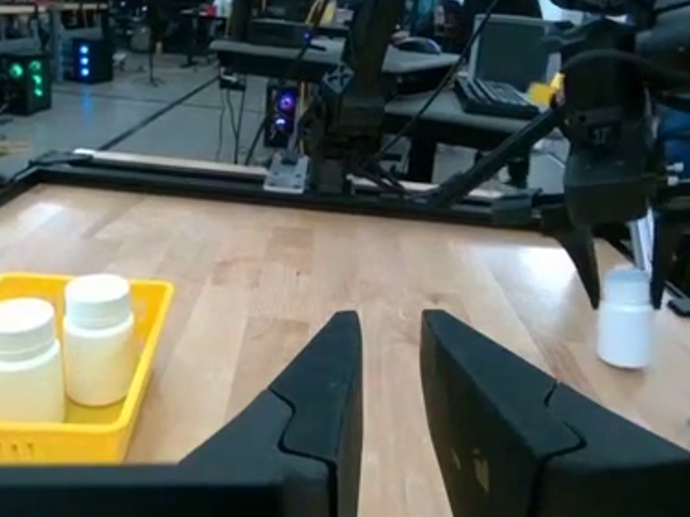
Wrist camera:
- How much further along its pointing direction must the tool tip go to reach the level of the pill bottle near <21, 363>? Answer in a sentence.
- The pill bottle near <21, 363> is 7 in ahead.
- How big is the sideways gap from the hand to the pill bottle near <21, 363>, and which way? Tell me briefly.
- Looks like 7 in to the left.
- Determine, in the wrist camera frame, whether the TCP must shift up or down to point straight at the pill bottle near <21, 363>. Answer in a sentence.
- Head down to aim at the pill bottle near <21, 363>.
